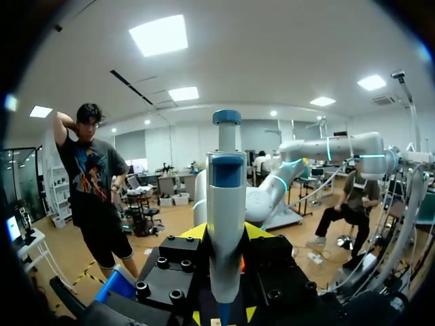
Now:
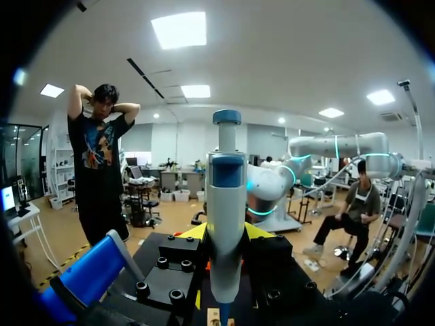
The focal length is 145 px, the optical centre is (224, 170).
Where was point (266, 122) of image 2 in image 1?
[258, 116]
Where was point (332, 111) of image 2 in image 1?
[324, 99]
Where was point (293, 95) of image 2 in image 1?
[283, 87]
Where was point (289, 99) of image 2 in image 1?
[279, 92]
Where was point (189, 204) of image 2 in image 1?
[189, 207]
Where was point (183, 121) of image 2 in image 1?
[175, 124]
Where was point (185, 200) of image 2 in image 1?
[185, 203]
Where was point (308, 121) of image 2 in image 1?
[300, 112]
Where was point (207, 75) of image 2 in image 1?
[193, 78]
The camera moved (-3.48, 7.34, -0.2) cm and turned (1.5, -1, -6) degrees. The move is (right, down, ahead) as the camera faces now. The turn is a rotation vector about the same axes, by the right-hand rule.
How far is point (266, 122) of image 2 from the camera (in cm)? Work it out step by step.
Same point in image 1: (258, 116)
Lens distortion: small
With the camera's turn undone = (258, 116) rotated by (-1.5, 1, 6) degrees = (266, 124)
Shift in y = 124 - 122 = 2 px, too small to triangulate
Estimated depth: about 505.7 cm
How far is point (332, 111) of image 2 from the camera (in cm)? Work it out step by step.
Same point in image 1: (324, 99)
Lens distortion: too large to triangulate
Estimated depth: about 287.8 cm
